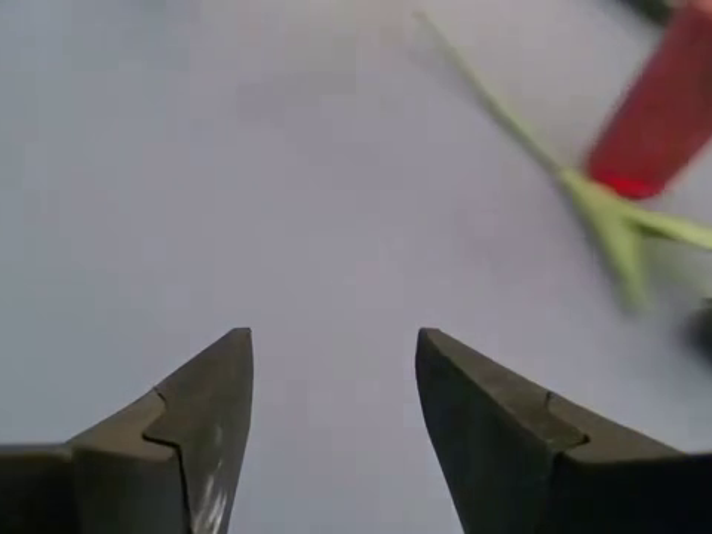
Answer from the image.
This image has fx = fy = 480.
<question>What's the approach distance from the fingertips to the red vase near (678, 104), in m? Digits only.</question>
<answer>0.162</answer>
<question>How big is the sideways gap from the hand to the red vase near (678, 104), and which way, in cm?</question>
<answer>18.8 right</answer>
